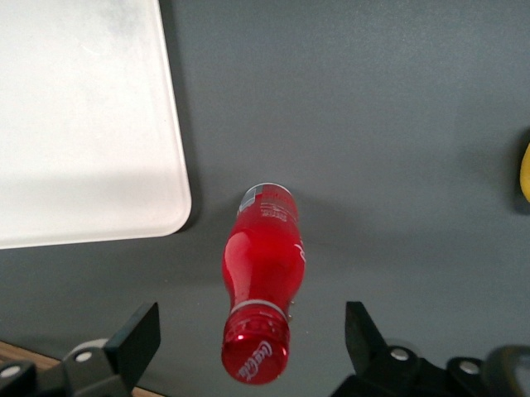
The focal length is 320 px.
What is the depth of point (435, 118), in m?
0.27
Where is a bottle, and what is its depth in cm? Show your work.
Location: (263, 258)
Opposite edges: (224, 279), (298, 288)
Span in the image = sqrt((298 - 224)^2 + (288 - 279)^2) = 75 px
Actual span ≈ 4.0 cm
Depth = focal length * actual span / span in the image = 320 * 4.0 / 75 = 17.1 cm
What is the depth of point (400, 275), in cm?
31.7
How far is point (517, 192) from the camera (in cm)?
29.2
